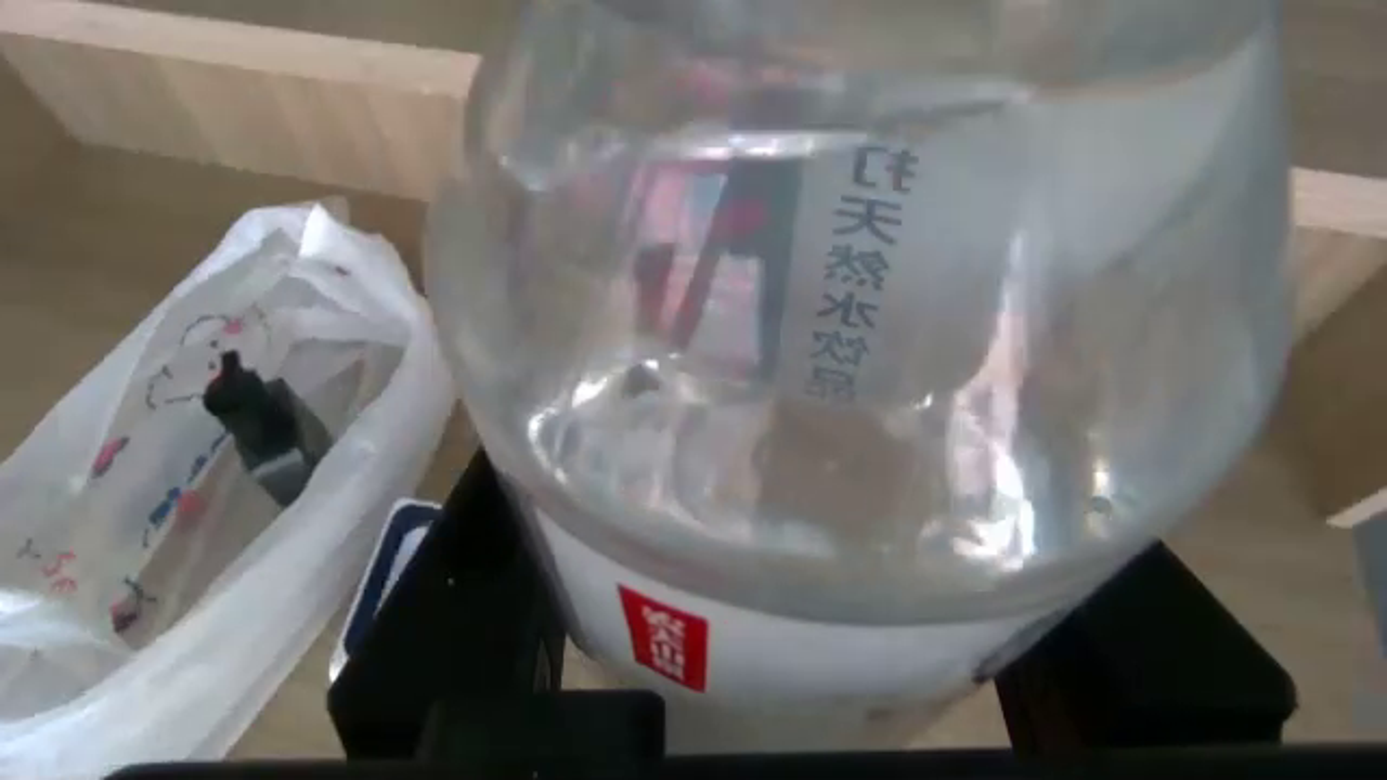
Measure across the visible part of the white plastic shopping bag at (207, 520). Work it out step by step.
Real size ≈ 20.9 cm
Opposite edges: (59, 406), (329, 614)
Size in pixels = sqrt((329 - 59)^2 + (614 - 406)^2) = 341 px
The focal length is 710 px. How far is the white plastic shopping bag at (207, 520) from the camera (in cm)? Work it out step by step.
Distance = focal length * real size / size in pixels = 710 * 20.9 / 341 = 43.5 cm
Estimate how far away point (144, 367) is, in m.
0.448
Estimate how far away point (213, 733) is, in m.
0.391
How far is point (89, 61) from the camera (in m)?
0.629
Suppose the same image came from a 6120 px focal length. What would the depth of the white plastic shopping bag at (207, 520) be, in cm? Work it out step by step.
Distance = focal length * real size / size in pixels = 6120 * 20.9 / 341 = 375.1 cm
